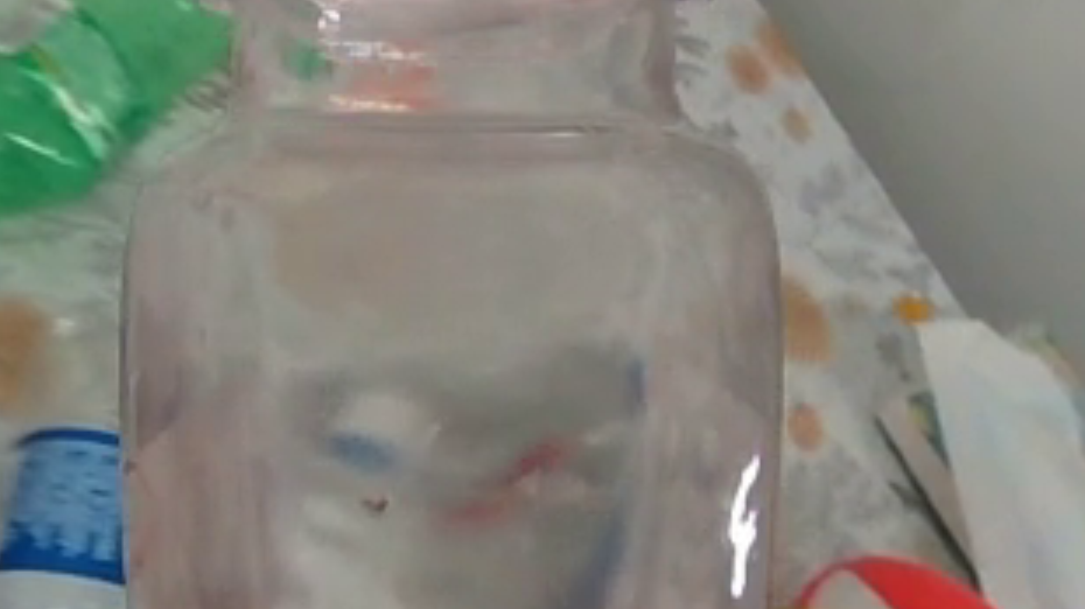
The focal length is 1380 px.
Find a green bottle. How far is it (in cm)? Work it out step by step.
Location: (36, 117)
Edges: (8, 48), (109, 164)
Span in pixels = √((109 - 8)² + (164 - 48)²) = 154 px
Real span ≈ 4.9 cm
Distance from the camera = focal length × real span / span in pixels = 1380 × 4.9 / 154 = 43.9 cm
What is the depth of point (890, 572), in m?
0.49
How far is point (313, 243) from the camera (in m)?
0.08
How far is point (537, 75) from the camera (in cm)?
8.9
